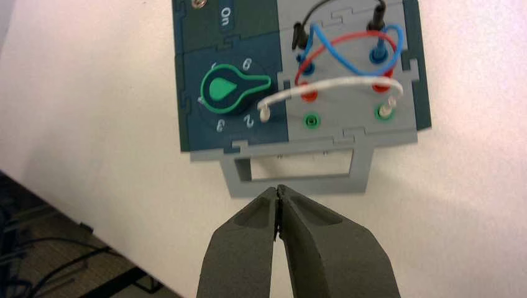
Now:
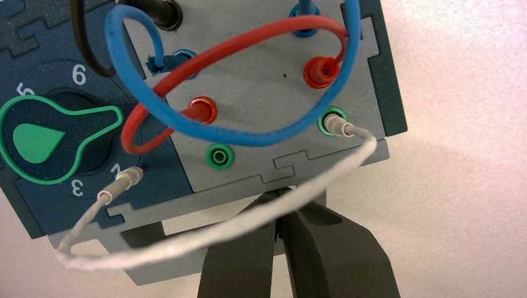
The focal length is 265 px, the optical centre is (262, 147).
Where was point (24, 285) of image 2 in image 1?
[158, 224]
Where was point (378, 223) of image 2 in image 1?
[462, 188]
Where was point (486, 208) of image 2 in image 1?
out of view
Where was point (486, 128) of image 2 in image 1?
out of view
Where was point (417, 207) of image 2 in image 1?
[501, 175]
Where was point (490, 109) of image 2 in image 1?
out of view
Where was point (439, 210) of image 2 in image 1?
[524, 179]
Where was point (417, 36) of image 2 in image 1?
[489, 40]
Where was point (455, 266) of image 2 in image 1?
out of view
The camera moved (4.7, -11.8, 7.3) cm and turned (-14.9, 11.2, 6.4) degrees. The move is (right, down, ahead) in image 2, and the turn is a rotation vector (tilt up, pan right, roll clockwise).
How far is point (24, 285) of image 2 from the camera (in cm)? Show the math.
Match in image 1: (158, 224)
Lens distortion: small
With the camera's turn undone = (158, 224) rotated by (14.9, -11.2, -6.4) degrees = (106, 171)
Disparity in y = 171 - 285 = -114 px
Pixels from centre = 171 - 147 = 24 px
Depth = (focal length * move down - pixels from centre * move ahead) / disparity = (265 * (-11.8) - 24 * 7.3) / (-114) = (-3127 - 175.2) / (-114) = -3302.2 / (-114) = 29.0 cm
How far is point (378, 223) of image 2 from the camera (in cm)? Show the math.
Match in image 1: (462, 188)
Lens distortion: small
With the camera's turn undone = (462, 188) rotated by (14.9, -11.2, -6.4) degrees = (390, 100)
Disparity in y = 100 - 223 = -123 px
Pixels from centre = 100 - 147 = -47 px
Depth = (focal length * move down - pixels from centre * move ahead) / disparity = (265 * (-11.8) - (-47) * 7.3) / (-123) = (-3127 - (-343.1)) / (-123) = -2783.9 / (-123) = 22.6 cm
